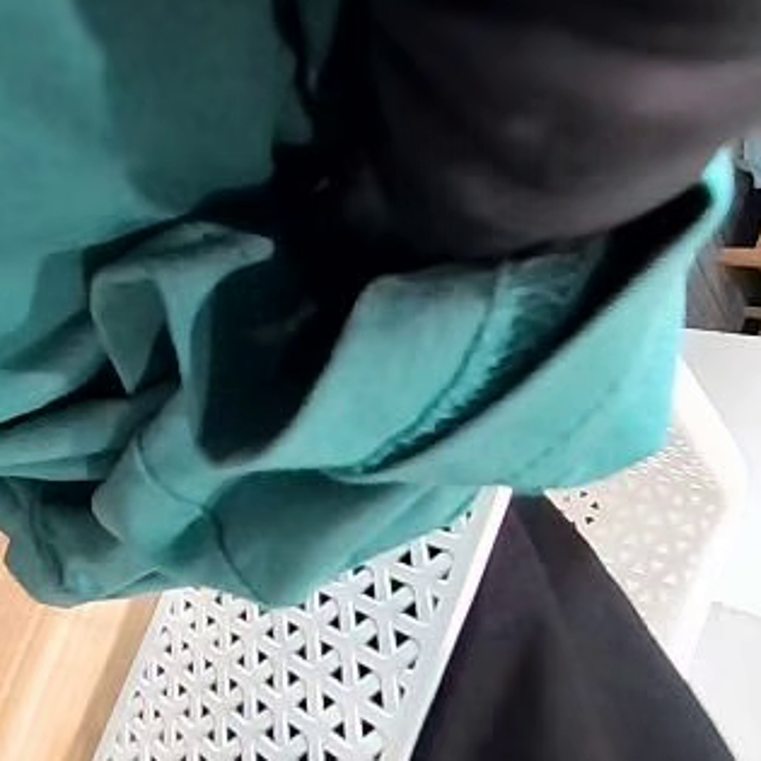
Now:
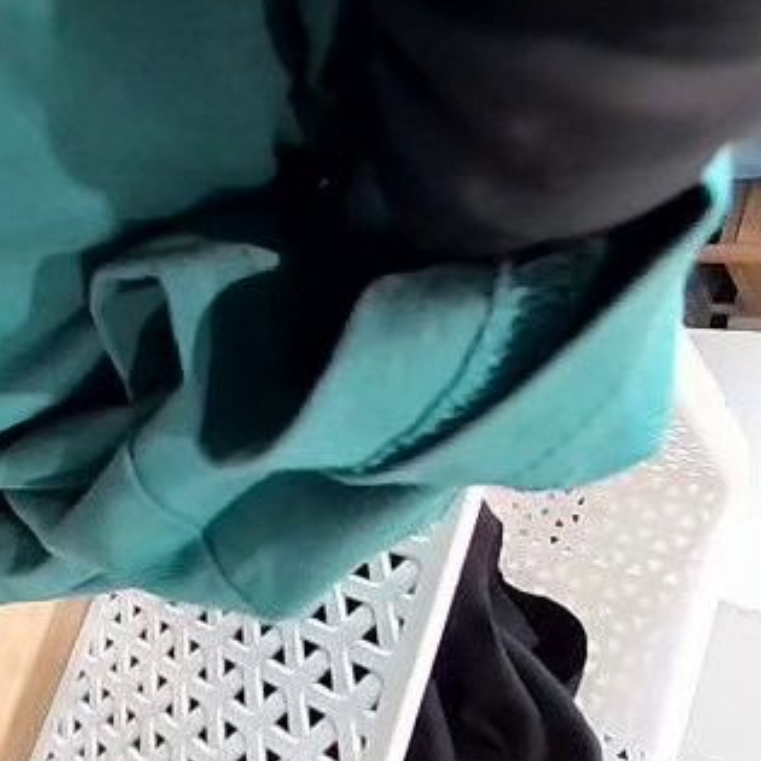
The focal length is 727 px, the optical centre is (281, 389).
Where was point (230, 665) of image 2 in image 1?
[289, 627]
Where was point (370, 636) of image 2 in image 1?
[408, 609]
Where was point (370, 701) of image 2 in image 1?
[406, 661]
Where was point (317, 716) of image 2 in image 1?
[362, 670]
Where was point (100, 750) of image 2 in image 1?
[176, 690]
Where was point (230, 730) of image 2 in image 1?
[288, 679]
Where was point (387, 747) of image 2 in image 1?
[419, 696]
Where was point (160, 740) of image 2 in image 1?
[229, 684]
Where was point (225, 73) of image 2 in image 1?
on the gripper
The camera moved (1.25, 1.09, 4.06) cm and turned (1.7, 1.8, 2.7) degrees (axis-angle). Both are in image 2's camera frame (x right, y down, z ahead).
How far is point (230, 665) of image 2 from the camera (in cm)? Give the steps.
Match in image 1: (289, 627)
Lens distortion: small
With the camera's turn undone = (289, 627) rotated by (-1.7, -1.8, -2.7) degrees = (278, 651)
Parallax in x = 278 − 230 = 48 px
Pixels from centre = 278 − 281 = -3 px
Depth = (focal length × move right − pixels from centre × move ahead) / parallax = (727 × 1.25 − (-3) × 4.06) / 48 = (908.75 − (-12.18)) / 48 = 920.93 / 48 = 19.2 cm
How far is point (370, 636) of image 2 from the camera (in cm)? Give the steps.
Match in image 1: (408, 609)
Lens distortion: small
With the camera's turn undone = (408, 609) rotated by (-1.7, -1.8, -2.7) degrees = (396, 626)
Parallax in x = 396 − 370 = 26 px
Pixels from centre = 396 − 281 = 115 px
Depth = (focal length × move right − pixels from centre × move ahead) / parallax = (727 × 1.25 − 115 × 4.06) / 26 = (908.75 − 466.9) / 26 = 441.85 / 26 = 17.0 cm
